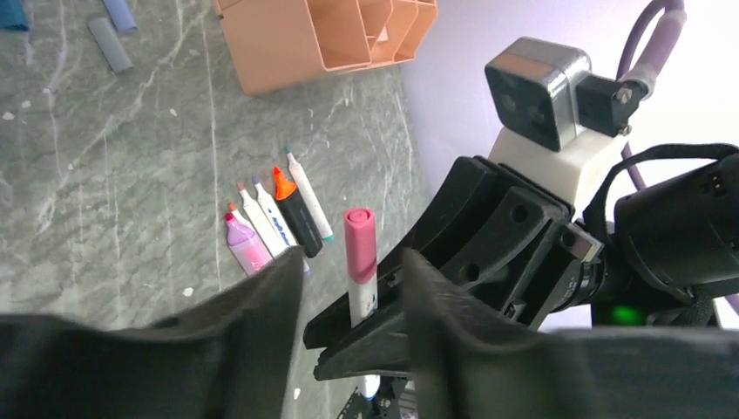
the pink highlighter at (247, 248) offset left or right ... left: 9.2 cm
